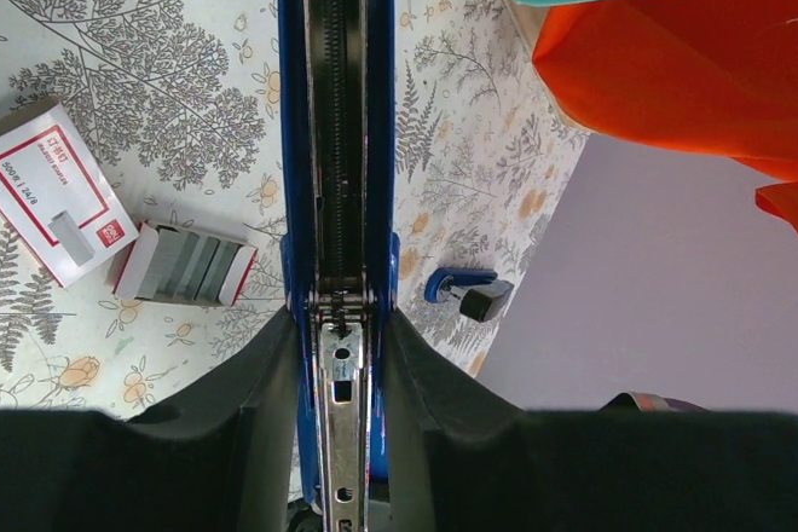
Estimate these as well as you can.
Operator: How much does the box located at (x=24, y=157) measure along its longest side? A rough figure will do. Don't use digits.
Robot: Sixty-nine millimetres
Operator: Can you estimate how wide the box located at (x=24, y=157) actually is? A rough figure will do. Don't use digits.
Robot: Thirty-eight millimetres
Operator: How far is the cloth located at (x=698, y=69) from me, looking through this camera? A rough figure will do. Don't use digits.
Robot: Three hundred fifty-seven millimetres
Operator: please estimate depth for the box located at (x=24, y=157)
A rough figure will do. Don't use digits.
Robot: One hundred eighty-five millimetres
